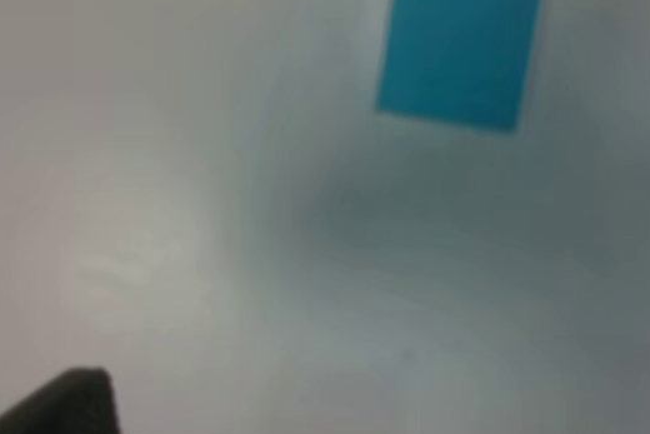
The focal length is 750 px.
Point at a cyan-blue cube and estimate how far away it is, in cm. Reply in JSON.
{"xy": [461, 31], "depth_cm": 20.5}
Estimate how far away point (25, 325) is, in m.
0.246
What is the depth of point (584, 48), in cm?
24.7
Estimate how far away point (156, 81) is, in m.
0.242
